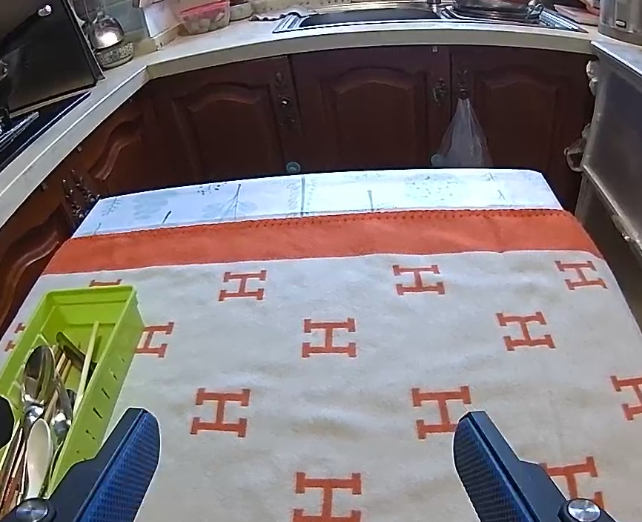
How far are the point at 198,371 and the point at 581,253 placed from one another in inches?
15.94

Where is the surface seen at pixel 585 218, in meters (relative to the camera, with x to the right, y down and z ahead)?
(0.691, -0.125, 1.052)

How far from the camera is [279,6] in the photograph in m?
1.335

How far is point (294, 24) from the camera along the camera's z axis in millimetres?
1091

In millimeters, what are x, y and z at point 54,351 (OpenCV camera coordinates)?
(-271, 87, 402)

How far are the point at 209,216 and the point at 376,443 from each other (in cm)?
37.3

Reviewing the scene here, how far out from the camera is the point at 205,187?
636 mm

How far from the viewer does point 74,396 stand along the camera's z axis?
1.147 ft

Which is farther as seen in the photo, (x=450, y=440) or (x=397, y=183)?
(x=397, y=183)

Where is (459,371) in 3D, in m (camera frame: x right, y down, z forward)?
(0.111, 0.086, 0.346)

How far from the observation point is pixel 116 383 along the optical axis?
1.183 feet

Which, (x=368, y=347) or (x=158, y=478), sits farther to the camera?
(x=368, y=347)

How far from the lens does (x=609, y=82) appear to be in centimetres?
82.0

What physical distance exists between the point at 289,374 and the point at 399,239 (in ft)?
0.646

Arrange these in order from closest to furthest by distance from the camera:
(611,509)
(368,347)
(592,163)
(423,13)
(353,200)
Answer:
(611,509) → (368,347) → (353,200) → (592,163) → (423,13)

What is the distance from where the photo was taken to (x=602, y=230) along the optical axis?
0.942 metres

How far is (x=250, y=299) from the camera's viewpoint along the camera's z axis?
1.436 feet

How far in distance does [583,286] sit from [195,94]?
0.941m

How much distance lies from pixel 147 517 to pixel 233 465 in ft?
0.252

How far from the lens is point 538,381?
0.327 metres

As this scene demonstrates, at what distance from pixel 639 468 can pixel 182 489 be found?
341 millimetres

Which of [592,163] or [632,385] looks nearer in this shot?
[632,385]

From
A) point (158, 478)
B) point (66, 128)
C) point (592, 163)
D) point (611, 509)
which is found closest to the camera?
point (611, 509)
